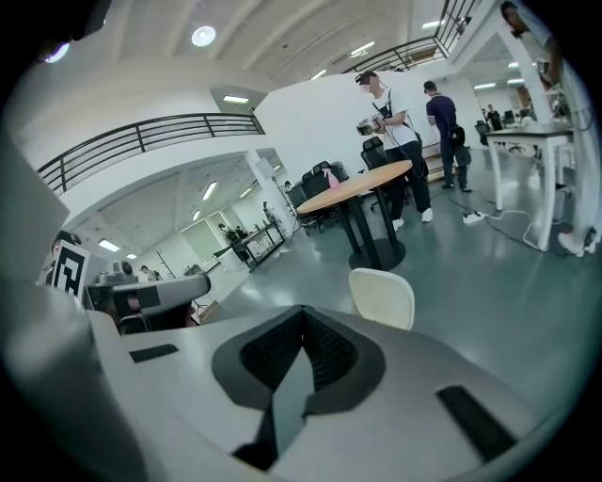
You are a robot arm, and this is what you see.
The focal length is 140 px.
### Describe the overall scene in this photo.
This is a wide, fisheye view of a bright indoor workspace with a shiny grey-green floor, white walls and a railed upper level. A few people are standing around, and there are tables, dark office chairs and various equipment. Part of a grey gripper fills the foreground.

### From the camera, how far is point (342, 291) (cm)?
Estimated at 113.4 centimeters.

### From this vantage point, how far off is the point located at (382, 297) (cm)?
34.2 centimeters, roughly.

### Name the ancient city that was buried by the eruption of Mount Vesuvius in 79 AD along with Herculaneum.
Pompeii was buried along with Herculaneum when Mount Vesuvius erupted in 79 AD.

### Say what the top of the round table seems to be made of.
Wood, or a wood-look laminate

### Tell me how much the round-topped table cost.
The photo can't show what the table cost, so I can't tell.

